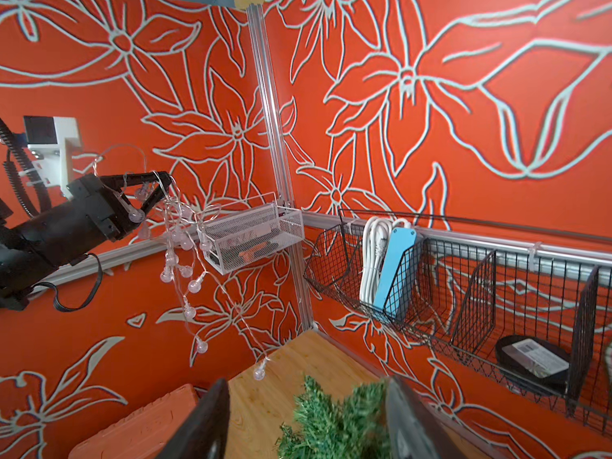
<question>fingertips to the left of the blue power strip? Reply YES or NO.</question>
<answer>YES.</answer>
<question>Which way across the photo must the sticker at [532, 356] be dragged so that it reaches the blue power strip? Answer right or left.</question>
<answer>Left.</answer>
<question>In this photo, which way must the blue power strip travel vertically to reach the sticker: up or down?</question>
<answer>Down.</answer>
